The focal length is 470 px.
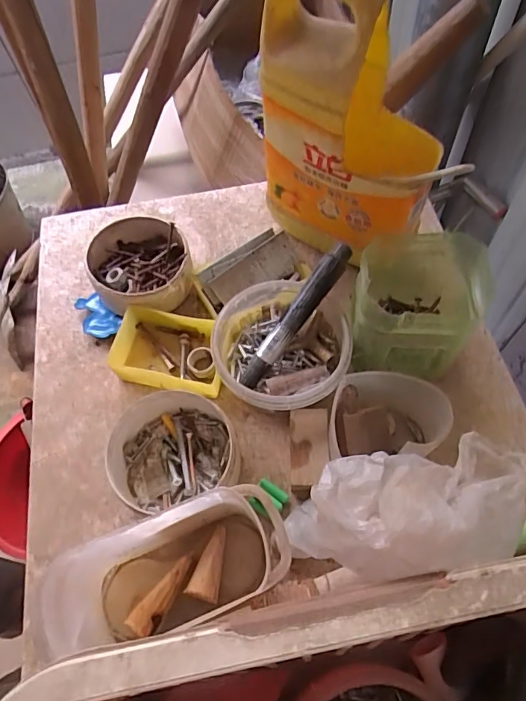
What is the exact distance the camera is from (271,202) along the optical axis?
0.454 meters

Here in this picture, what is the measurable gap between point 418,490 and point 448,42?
403 millimetres

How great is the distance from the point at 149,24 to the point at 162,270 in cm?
77.6

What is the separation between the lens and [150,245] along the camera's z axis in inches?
18.68

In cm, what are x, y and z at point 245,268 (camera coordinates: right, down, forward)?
(-1.6, -7.5, 43.6)

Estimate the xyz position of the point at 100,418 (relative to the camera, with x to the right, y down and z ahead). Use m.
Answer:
(-0.141, 0.059, 0.411)

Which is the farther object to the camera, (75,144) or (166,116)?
(166,116)

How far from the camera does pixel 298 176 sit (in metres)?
0.397

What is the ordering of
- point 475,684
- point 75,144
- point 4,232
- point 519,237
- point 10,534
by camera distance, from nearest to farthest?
1. point 475,684
2. point 519,237
3. point 75,144
4. point 10,534
5. point 4,232

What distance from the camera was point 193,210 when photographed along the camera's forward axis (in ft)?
1.664

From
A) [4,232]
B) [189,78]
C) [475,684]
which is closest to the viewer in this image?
[475,684]

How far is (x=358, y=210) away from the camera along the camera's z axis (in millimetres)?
384

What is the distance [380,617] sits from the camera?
19.3 cm

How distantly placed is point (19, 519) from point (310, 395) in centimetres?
72.0

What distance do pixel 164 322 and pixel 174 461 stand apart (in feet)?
0.419

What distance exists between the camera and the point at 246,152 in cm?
80.8

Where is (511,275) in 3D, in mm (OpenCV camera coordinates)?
(353, -107, 666)

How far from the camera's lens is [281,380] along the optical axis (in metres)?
0.378

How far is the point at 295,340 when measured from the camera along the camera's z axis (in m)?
0.385

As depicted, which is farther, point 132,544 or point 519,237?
point 519,237

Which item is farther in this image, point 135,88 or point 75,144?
point 135,88

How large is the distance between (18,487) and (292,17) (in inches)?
33.05

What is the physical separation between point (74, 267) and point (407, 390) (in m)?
0.347
